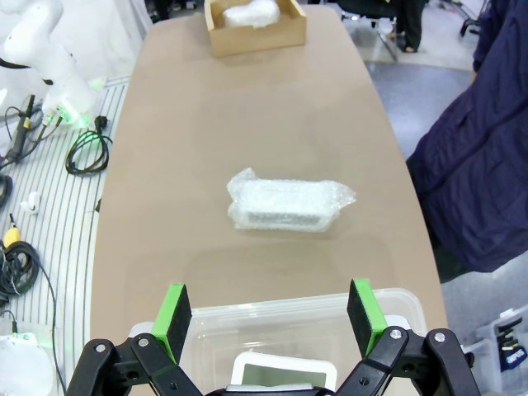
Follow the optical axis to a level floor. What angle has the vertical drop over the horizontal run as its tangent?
63 degrees
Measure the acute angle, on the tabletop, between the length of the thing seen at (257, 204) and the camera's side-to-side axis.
10 degrees
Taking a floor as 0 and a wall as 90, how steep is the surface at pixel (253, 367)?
1 degree
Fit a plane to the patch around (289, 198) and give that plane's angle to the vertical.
86 degrees
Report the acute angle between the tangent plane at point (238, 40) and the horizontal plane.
90 degrees
